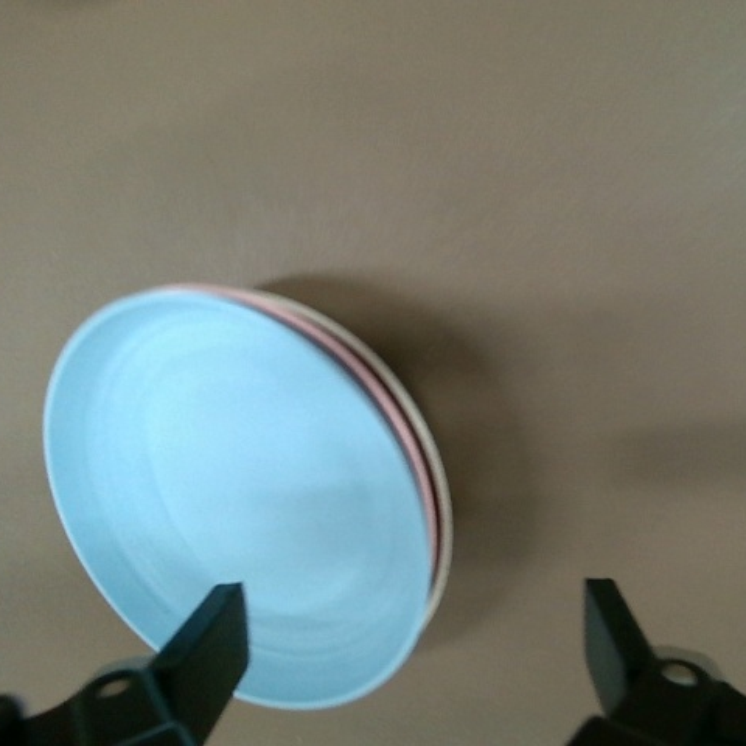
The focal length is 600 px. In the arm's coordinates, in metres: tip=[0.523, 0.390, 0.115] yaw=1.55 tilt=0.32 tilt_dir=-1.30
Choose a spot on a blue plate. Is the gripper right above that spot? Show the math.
Blue plate: pixel (219, 454)
Going straight down, the gripper lands at: (506, 459)
Offset right in the image ≈ -0.135 m
Offset up in the image ≈ -0.003 m
Image right, in the arm's axes = (cos(yaw), sin(yaw)) = (cos(1.55), sin(1.55)) = (0.021, 1.000)
Image up, in the arm's axes = (-sin(yaw), cos(yaw)) = (-1.000, 0.021)
Move = offset right * image right + offset up * image up = -0.135 * (0.021, 1.000) + (-0.003) * (-1.000, 0.021) = (0.000, -0.135) m
Goal = tip + move = (0.523, 0.390) + (0.000, -0.135) = (0.523, 0.255) m
Distance to move = sqrt(0.000^2 + (-0.135)^2) = 0.135 m
Lined up (within 0.02 m)? 0.135 >= 0.02, so no
